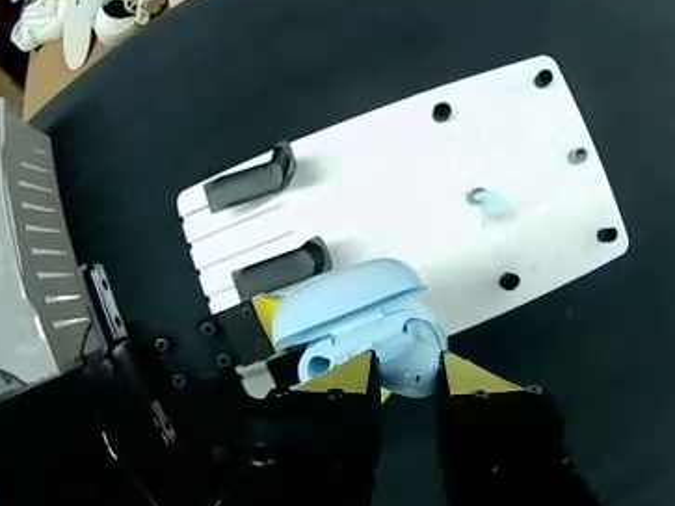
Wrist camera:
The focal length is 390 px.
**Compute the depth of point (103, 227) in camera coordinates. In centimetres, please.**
30.0cm or so.

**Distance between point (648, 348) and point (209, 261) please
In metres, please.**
Estimated: 0.343m.

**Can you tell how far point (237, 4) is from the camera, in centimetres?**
Roughly 27.5cm from the viewpoint.

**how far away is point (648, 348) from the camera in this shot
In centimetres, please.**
Roughly 23.3cm.

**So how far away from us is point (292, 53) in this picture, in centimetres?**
26.8cm.

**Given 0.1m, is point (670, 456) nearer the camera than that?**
Nope

